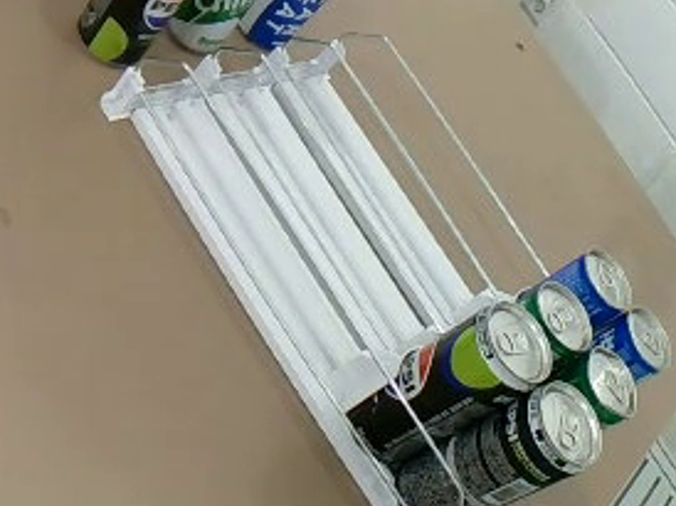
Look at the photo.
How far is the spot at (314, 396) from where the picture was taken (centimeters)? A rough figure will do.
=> 58
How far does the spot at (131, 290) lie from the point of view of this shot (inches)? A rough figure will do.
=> 21
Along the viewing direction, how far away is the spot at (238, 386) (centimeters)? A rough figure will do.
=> 56
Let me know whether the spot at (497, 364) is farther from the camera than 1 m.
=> Nope.
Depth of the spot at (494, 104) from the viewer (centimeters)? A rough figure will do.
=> 95
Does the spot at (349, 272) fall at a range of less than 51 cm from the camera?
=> Nope.
